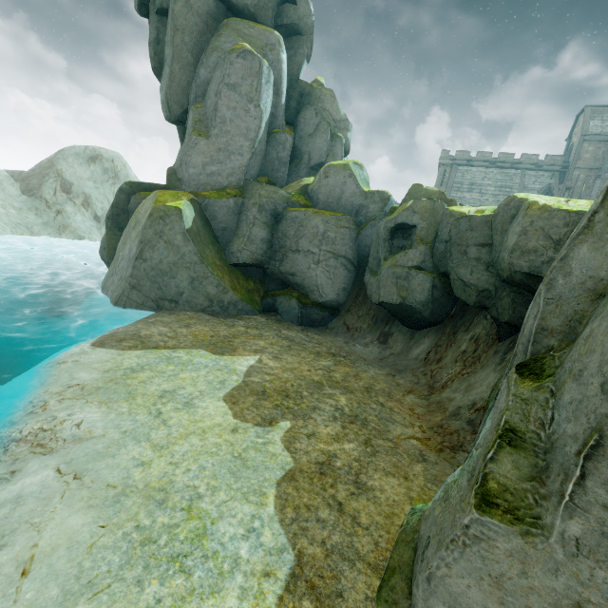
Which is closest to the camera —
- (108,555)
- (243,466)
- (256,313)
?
(108,555)

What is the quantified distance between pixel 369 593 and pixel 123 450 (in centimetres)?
451

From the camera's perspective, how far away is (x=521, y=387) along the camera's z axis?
203 cm

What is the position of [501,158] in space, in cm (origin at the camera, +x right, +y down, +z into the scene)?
(2985, -2208, 4603)

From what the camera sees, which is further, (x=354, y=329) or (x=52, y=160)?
(x=52, y=160)

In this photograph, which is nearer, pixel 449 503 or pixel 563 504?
pixel 563 504

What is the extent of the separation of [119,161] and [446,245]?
2126 inches

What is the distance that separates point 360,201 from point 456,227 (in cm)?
747

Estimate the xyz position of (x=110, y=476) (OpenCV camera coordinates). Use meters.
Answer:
(-3.12, 2.78, 4.91)

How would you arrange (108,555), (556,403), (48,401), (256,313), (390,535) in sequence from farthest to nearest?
1. (256,313)
2. (48,401)
3. (390,535)
4. (108,555)
5. (556,403)

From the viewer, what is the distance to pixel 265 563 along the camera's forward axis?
399 cm

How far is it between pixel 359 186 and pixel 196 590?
16448 millimetres

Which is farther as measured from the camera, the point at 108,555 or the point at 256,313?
the point at 256,313

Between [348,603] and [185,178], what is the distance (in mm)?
18068

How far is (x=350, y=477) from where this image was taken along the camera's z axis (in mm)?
5824

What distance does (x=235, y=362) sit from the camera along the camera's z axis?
997 cm

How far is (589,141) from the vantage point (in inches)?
1594

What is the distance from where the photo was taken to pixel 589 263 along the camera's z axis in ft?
6.70

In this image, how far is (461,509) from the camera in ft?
6.35

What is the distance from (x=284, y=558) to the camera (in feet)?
13.5

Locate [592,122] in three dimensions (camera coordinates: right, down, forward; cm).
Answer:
(3853, -2431, 4062)

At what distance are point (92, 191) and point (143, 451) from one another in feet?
162

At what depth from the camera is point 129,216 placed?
18688 millimetres
